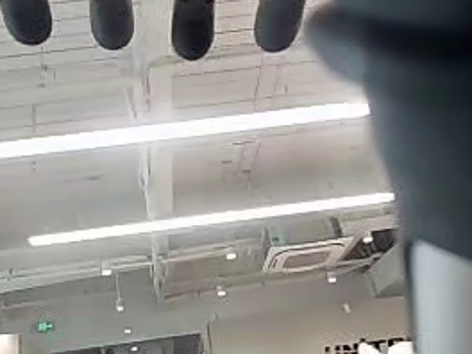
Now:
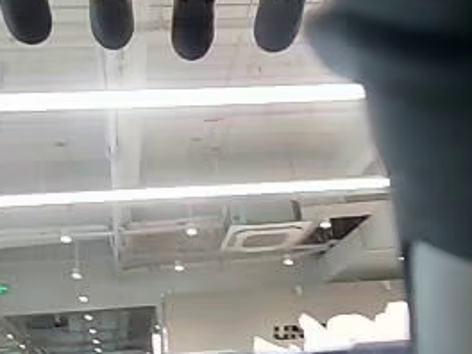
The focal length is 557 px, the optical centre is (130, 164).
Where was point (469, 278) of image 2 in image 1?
on the gripper
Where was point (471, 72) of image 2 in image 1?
on the gripper
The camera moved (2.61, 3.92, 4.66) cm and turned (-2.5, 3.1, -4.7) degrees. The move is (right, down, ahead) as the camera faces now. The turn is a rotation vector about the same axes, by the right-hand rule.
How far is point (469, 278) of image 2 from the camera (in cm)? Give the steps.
Same point in image 1: it moves with the camera, so can't triangulate
Depth ≈ 6.3 cm
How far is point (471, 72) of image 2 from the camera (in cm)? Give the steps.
Same point in image 1: it moves with the camera, so can't triangulate
Depth ≈ 5.3 cm
